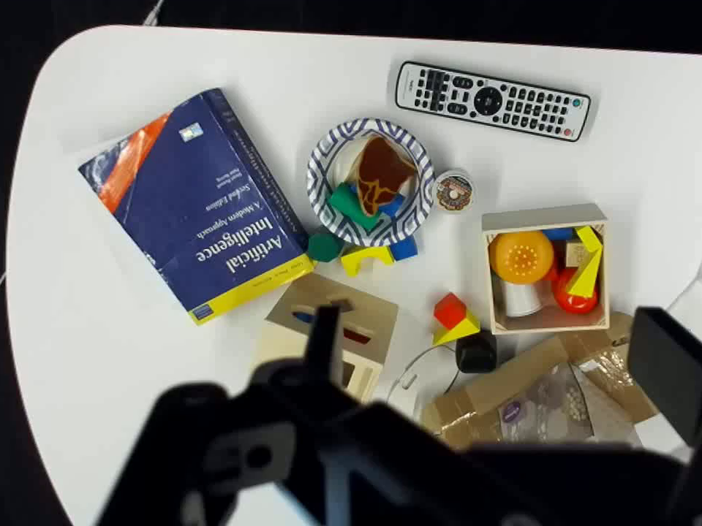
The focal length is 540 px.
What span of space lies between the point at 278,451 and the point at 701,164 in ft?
2.048

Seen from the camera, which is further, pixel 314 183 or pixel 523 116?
pixel 314 183

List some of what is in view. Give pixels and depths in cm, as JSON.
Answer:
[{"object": "green block", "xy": [349, 203], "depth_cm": 63.3}, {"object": "small wooden box", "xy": [543, 218], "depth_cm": 59.1}, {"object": "white cup", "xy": [522, 299], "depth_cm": 63.5}, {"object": "orange toy", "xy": [524, 256], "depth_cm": 59.5}, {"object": "little round tub", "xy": [455, 191], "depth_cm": 59.1}, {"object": "yellow arch", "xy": [357, 254], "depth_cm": 66.1}]

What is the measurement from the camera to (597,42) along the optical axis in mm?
1291

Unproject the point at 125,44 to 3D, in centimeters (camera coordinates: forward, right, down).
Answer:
(65.1, -26.4, -25.8)

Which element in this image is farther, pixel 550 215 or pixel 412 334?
pixel 412 334

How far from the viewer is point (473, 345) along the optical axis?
683 millimetres

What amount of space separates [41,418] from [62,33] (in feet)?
3.565

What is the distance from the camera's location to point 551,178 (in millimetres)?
609

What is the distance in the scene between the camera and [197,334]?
0.796 meters

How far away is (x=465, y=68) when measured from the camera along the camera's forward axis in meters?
0.581

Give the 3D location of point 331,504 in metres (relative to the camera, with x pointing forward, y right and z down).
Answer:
(0.099, -0.003, 0.045)

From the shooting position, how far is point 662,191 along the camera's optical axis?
1.932ft

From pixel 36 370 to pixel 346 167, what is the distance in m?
0.618

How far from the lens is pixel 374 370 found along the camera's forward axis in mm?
592

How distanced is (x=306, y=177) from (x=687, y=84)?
1.428ft

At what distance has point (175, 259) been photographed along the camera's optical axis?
687mm

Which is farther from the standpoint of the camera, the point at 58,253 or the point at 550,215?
the point at 58,253
